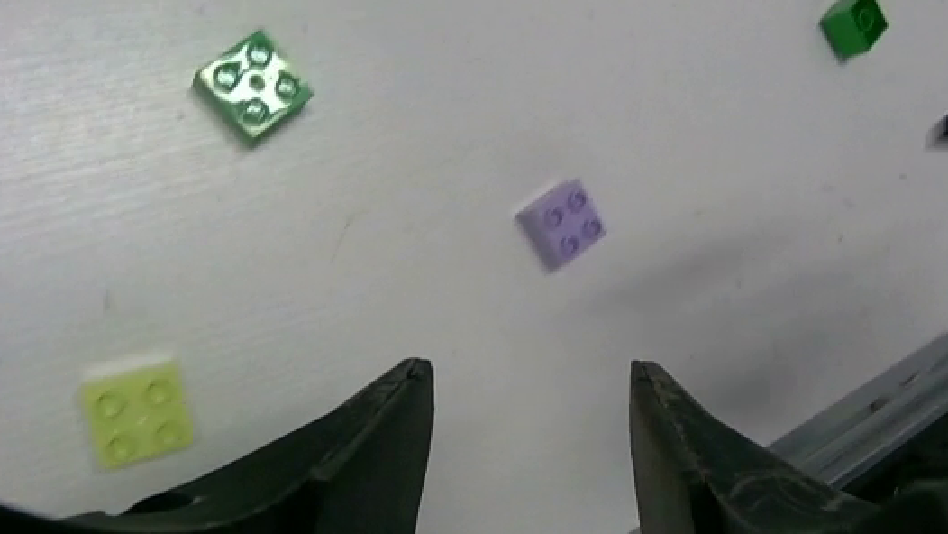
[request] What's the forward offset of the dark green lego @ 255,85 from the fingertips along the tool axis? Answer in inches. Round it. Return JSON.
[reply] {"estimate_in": 6}
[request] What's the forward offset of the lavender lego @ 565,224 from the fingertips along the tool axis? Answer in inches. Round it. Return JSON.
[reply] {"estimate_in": 7}
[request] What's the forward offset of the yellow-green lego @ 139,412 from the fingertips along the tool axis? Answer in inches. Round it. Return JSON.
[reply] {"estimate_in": 2}
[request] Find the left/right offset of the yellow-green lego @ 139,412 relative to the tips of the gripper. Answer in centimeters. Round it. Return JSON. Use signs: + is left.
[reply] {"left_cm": 15}
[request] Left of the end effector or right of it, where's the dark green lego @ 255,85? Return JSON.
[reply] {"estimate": "left"}
